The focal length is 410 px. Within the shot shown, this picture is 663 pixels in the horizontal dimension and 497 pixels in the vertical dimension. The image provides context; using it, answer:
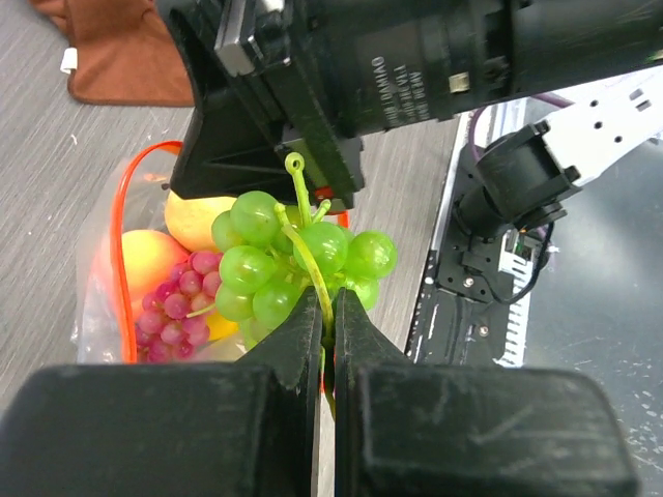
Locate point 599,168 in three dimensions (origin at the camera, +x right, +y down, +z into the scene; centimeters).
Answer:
(21.6, -6.6, 32.5)

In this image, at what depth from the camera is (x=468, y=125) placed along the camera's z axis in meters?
0.539

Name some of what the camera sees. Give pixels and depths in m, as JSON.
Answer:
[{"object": "green grapes", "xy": [301, 260], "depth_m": 0.135}]

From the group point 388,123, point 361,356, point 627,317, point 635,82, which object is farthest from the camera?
point 627,317

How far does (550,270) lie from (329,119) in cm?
45.6

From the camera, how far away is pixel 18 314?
0.353 meters

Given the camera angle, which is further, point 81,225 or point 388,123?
point 81,225

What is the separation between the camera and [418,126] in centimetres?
52.0

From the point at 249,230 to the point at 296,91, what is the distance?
53mm

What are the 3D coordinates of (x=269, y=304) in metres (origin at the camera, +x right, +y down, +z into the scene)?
(-0.022, 0.019, 0.142)

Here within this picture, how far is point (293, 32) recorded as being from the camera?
0.105m

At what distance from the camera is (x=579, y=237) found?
0.518m

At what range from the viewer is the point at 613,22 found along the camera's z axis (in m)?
0.107

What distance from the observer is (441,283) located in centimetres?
44.6

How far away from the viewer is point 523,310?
0.464 meters

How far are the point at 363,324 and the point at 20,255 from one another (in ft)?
1.295

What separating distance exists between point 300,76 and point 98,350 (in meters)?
0.345

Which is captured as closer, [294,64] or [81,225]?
[294,64]
